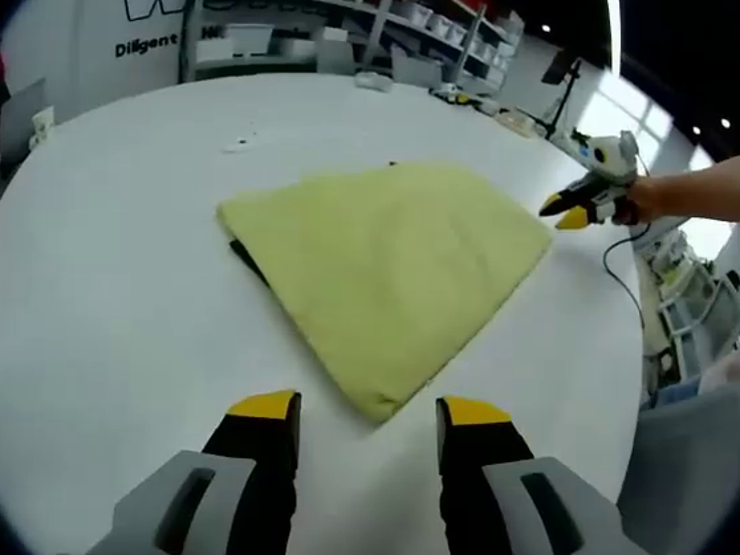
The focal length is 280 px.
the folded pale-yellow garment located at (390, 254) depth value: 23.5cm
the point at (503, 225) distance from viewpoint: 33.1cm
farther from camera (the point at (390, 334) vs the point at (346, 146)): the point at (346, 146)
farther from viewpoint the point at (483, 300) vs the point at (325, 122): the point at (325, 122)
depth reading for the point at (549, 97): 350.5cm
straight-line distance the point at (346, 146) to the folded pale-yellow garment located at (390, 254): 22.8cm
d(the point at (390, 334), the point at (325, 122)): 41.3cm
